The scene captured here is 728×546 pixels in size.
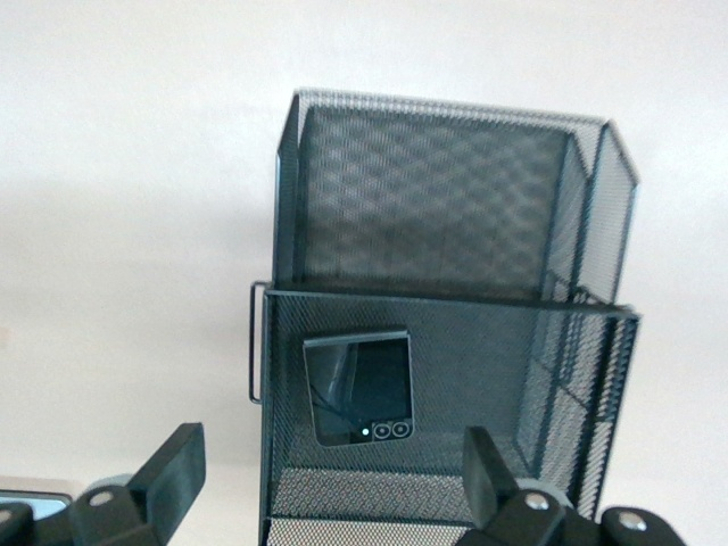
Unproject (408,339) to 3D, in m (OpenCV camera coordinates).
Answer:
(0.029, 0.044, 0.300)

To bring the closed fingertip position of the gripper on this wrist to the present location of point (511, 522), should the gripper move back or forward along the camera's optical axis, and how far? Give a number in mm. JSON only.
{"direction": "back", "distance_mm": 67}

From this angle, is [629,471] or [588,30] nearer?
[588,30]

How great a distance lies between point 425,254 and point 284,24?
0.242m

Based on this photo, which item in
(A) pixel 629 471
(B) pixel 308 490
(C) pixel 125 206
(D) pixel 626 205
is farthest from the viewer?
(A) pixel 629 471

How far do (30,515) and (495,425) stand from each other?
1.422 ft

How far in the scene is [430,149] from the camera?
1.333 feet

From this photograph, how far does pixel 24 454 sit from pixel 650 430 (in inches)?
26.56

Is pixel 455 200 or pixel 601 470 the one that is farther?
pixel 455 200

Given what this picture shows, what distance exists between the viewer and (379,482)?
39.3 centimetres

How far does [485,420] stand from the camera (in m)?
0.466

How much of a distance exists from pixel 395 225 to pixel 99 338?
0.315 m

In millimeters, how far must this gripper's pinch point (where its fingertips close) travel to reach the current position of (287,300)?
149

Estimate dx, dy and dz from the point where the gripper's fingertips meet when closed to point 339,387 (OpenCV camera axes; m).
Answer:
(-0.008, 0.019, 0.143)

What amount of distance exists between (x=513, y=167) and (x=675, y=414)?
1.078 feet

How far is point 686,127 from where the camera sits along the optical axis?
16.24 inches

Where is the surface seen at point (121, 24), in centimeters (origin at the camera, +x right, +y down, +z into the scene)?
(-21.4, -21.8, 37.9)

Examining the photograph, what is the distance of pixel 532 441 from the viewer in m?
0.426

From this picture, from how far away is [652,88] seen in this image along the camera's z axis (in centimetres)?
40.4

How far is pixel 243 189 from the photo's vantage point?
41.1 centimetres

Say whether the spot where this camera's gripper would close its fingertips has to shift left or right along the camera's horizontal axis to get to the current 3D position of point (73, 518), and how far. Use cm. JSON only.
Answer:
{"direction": "left", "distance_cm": 5.7}

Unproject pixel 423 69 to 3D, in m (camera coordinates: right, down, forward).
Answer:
(0.051, -0.184, 0.394)

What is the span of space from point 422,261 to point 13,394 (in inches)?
17.27

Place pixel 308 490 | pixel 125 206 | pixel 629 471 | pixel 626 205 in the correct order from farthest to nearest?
pixel 629 471 > pixel 125 206 > pixel 308 490 > pixel 626 205

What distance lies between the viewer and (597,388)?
0.325m

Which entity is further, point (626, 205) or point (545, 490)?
point (545, 490)

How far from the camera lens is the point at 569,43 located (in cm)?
39.3
